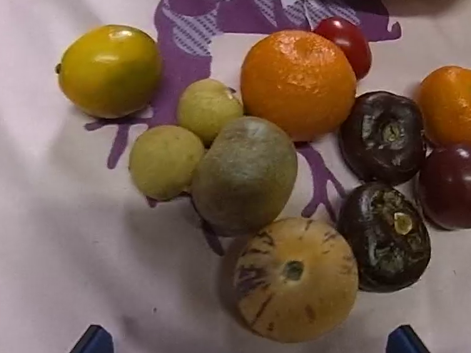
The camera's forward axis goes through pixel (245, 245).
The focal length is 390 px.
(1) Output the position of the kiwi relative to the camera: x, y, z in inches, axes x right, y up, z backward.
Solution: (0.0, 0.6, -4.9)
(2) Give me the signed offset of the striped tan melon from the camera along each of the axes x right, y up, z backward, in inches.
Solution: (0.5, -0.7, -4.6)
